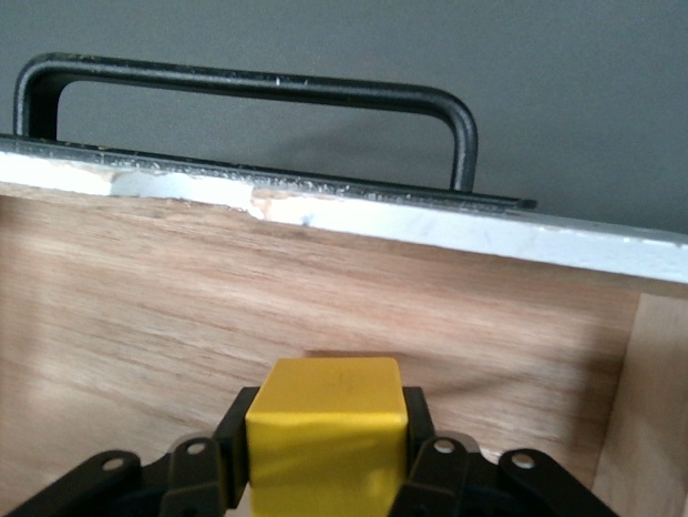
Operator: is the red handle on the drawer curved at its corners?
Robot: the handle is black, but yes, its corners are curved
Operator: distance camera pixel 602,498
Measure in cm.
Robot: Estimated at 16.8 cm.
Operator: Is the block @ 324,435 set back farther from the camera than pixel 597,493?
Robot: nope
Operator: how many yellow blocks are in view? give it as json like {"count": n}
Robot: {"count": 1}
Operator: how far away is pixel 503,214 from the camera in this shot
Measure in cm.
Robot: I'd estimate 10.5 cm.
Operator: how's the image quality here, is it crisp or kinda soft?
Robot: it's a bit soft and grainy, but the main things are still easy to make out.
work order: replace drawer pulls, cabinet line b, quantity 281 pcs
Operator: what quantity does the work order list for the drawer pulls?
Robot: 281 pcs
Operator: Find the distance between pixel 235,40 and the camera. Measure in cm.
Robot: About 27.2 cm.
